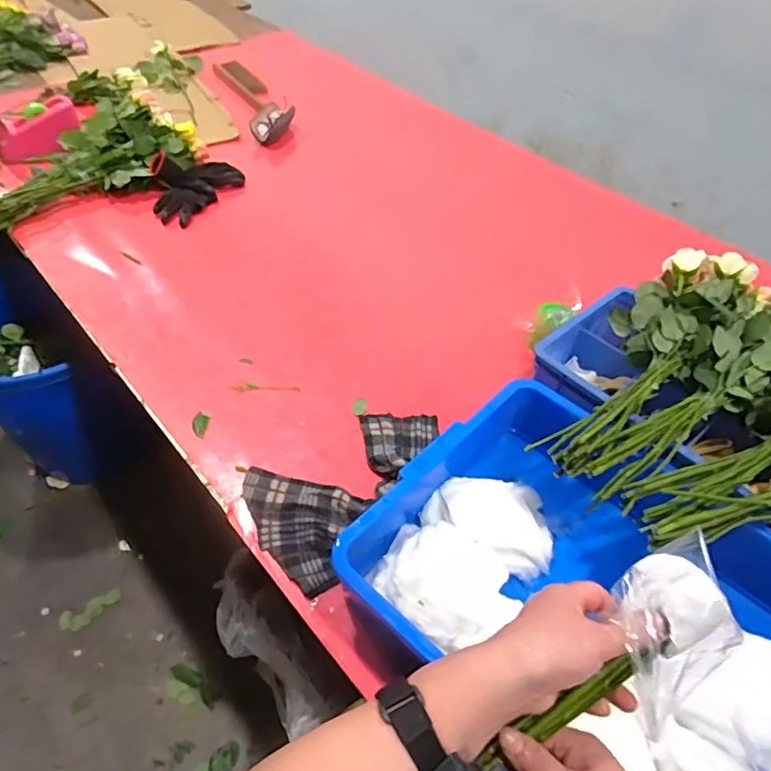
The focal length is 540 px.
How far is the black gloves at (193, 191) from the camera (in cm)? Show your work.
Opposite edges: (153, 178), (245, 178)
Physical size ≈ 21.6 cm
Apparent size = 245 - 153 = 92 px
Distance = focal length * physical size / apparent size = 540 * 21.6 / 92 = 126.8 cm
